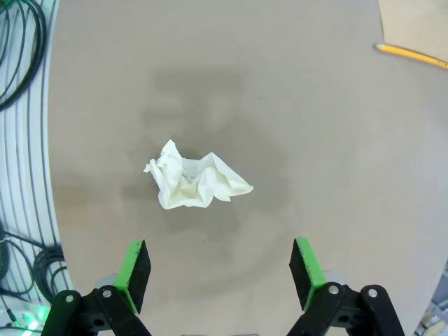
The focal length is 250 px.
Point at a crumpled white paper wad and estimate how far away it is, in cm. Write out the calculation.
Location: (195, 181)
Opposite edges: (171, 209), (217, 156)
Size in pixels = sqrt((217 - 171)**2 + (209 - 156)**2) = 70 px
Physical size ~ 6.0 cm
Depth = focal length * physical size / size in pixels = 250 * 6.0 / 70 = 21.4 cm
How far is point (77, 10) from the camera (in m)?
0.182
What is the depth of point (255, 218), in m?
0.246
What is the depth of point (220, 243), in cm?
24.7
